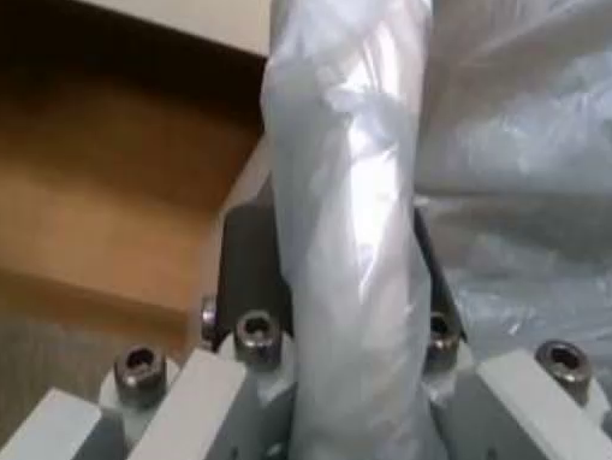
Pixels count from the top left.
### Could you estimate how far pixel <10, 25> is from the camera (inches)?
23 inches.

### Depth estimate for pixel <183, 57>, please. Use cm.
65 centimeters.

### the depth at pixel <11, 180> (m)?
0.50 meters.

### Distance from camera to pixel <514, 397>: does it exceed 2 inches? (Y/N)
Y.

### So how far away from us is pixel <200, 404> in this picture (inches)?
3 inches.

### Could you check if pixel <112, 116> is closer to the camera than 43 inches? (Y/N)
Y.

